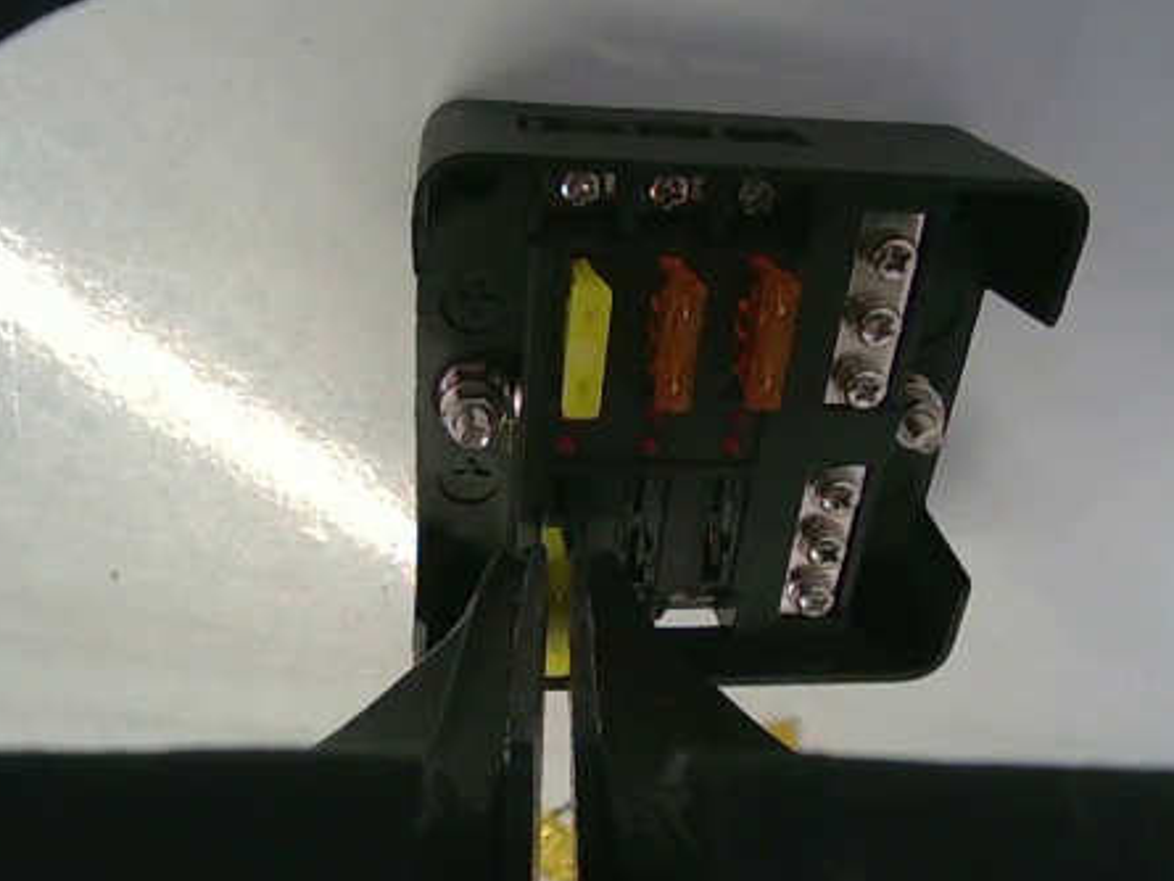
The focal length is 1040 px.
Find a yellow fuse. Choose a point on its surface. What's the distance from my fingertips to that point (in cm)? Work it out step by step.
Where the fingertips would meet: at (537, 570), depth ≈ 14.9 cm
Yellow fuse: at (589, 294), depth ≈ 13.2 cm
Forward = object depth - fingertip depth = 13.2 - 14.9 = -1.7 cm
Right of the fingertips ≈ 0.7 cm
Down from the fingertips ≈ -3.7 cm
Distance = sqrt(forward^2 + right^2 + down^2) = sqrt((-1.7)^2 + 0.7^2 + (-3.7)^2) = 4.1 cm
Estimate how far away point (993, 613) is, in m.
0.212
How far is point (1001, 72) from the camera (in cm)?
15.6
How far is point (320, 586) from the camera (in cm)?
19.1
